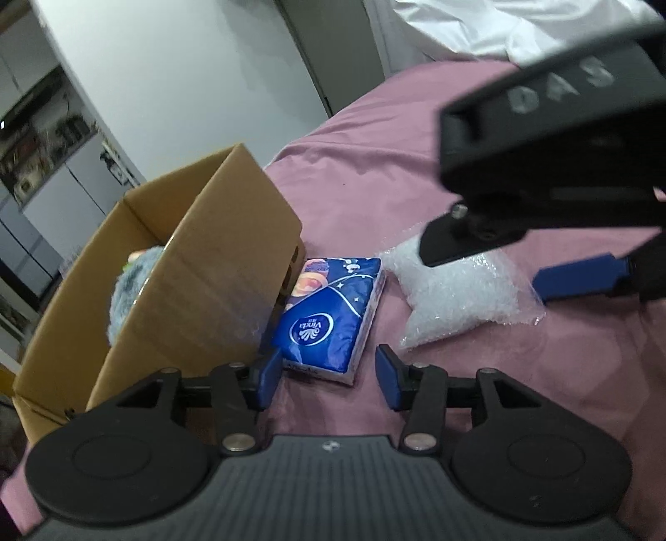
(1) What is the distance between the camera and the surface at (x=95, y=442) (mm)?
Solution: The camera is 47 millimeters from the surface at (x=95, y=442).
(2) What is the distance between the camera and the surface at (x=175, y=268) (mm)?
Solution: The camera is 114 millimeters from the surface at (x=175, y=268).
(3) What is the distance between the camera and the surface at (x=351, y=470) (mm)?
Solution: The camera is 51 millimeters from the surface at (x=351, y=470).
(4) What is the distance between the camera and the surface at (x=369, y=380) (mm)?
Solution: The camera is 139 millimeters from the surface at (x=369, y=380).
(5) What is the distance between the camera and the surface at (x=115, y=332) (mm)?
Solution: The camera is 151 millimeters from the surface at (x=115, y=332).
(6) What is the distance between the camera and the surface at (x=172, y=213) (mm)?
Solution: The camera is 217 millimeters from the surface at (x=172, y=213).
